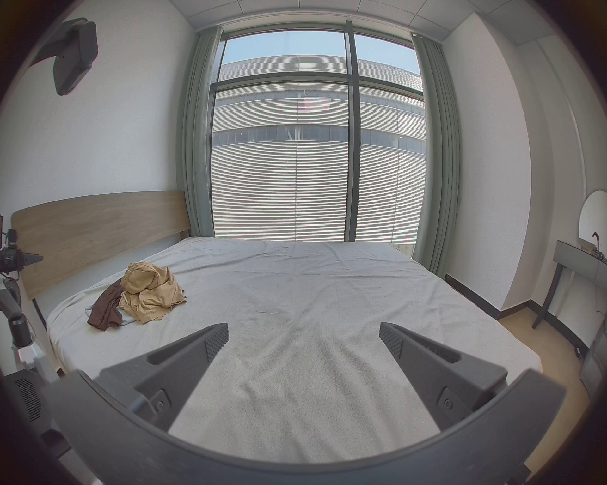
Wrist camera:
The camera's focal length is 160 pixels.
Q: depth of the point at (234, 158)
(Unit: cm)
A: 144.5 centimetres.
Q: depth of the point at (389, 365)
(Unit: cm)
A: 31.4 centimetres.
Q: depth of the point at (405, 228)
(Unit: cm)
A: 146.4 centimetres.
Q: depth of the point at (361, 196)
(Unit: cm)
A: 142.8 centimetres.
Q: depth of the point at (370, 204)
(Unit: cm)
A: 144.2 centimetres.
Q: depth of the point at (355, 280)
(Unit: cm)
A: 76.4 centimetres.
